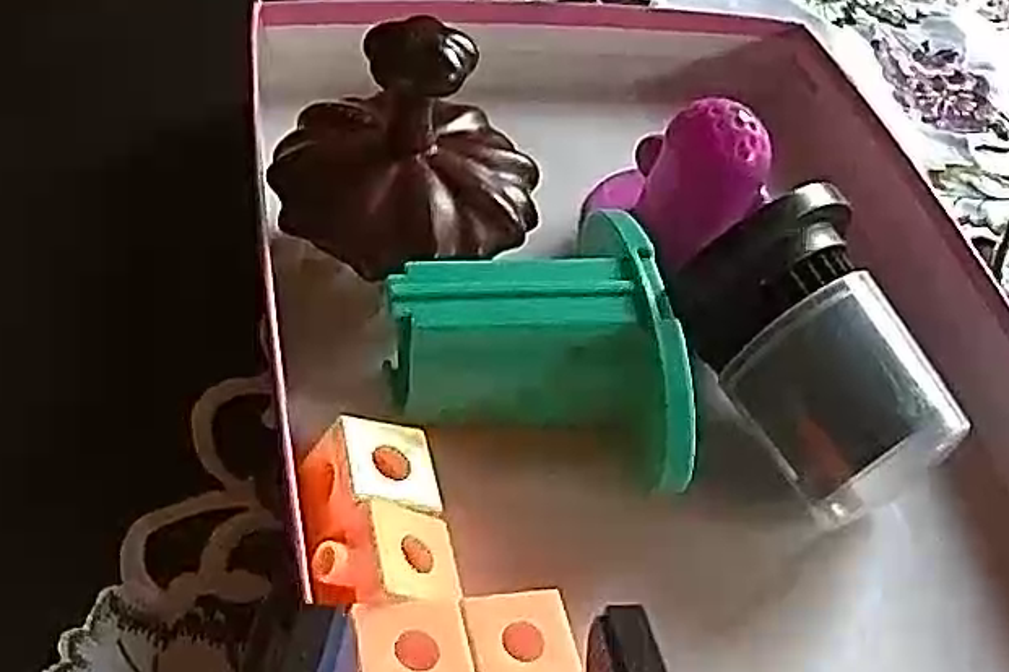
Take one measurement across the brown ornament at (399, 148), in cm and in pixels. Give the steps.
Physical size: about 5.6 cm
Opposite edges: (268, 183), (492, 125)
Size in pixels = sqrt((492 - 268)^2 + (183 - 125)^2) = 231 px
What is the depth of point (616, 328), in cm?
20.5
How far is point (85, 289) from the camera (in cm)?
23.5
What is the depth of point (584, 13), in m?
0.298
